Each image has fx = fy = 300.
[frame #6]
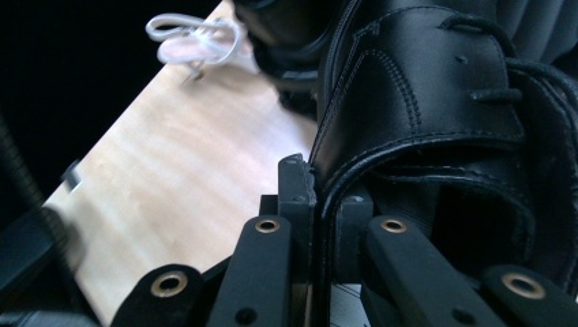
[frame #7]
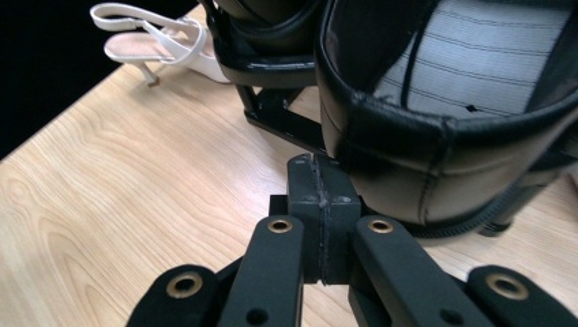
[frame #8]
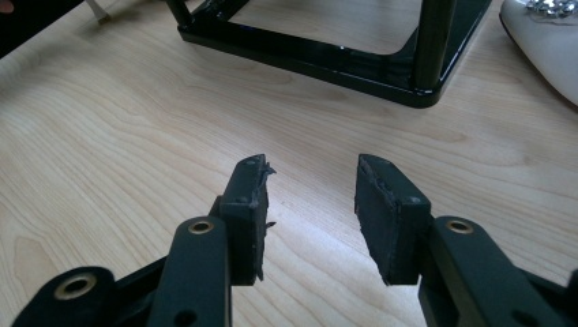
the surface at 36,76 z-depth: 357 millimetres
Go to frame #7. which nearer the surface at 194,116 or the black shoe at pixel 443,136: The black shoe at pixel 443,136
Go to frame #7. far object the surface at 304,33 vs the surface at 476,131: The surface at 304,33
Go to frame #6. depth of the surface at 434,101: 81 millimetres
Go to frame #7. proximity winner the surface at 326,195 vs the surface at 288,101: The surface at 326,195
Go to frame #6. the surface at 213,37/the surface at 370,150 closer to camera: The surface at 370,150
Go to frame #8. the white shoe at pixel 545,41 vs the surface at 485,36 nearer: The white shoe at pixel 545,41
